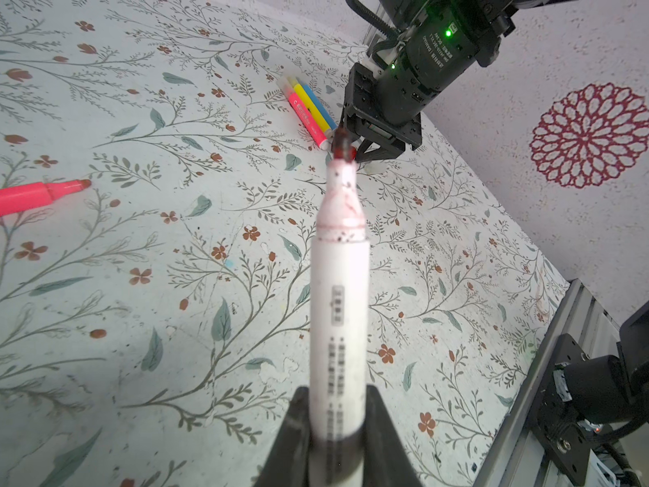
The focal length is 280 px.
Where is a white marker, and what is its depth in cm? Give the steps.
Position in the image: (341, 245)
Endpoints: (310, 309), (367, 310)
Span in the image = sqrt((367 - 310)**2 + (310 - 309)**2) = 57 px
Actual span ~ 1.4 cm
Distance = focal length * actual span / span in the image = 280 * 1.4 / 57 = 6.9 cm
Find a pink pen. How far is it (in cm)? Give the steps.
Position in the image: (297, 105)
Endpoints: (280, 78), (327, 150)
Span in the image = sqrt((327 - 280)**2 + (150 - 78)**2) = 86 px
Actual span ~ 13.4 cm
Distance = focal length * actual span / span in the image = 280 * 13.4 / 86 = 43.6 cm
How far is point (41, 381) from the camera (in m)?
0.153
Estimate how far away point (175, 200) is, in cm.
24.7
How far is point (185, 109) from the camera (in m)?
0.310
